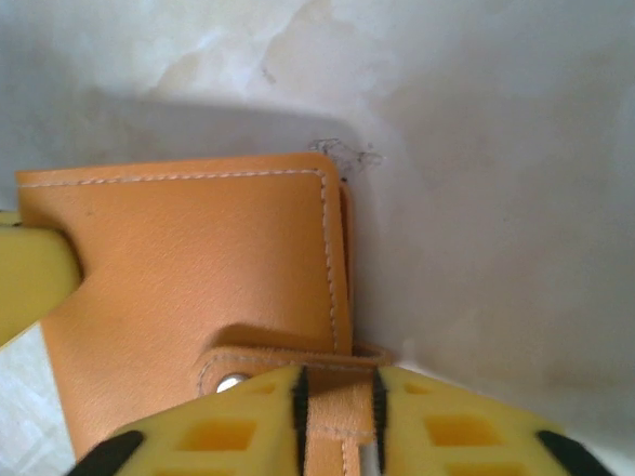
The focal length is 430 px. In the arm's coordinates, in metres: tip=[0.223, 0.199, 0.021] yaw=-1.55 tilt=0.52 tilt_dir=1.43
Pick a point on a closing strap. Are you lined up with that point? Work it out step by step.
Closing strap: at (339, 396)
Where the gripper would land: (341, 387)
Gap right in the picture ≈ -0.001 m
Gap up in the picture ≈ -0.002 m
Picture right, in the arm's axes = (cos(yaw), sin(yaw)) = (cos(-1.55), sin(-1.55)) = (0.021, -1.000)
Picture up, in the arm's axes = (-sin(yaw), cos(yaw)) = (1.000, 0.021)
Move = gap right · picture right + gap up · picture up = -0.001 · (0.021, -1.000) + (-0.002) · (1.000, 0.021) = (-0.002, 0.001) m
Target = tip + move = (0.223, 0.199) + (-0.002, 0.001) = (0.221, 0.200) m
Distance to move = √((-0.002)² + 0.001²) = 0.002 m
Lined up (within 0.02 m)? 0.002 < 0.02, so yes
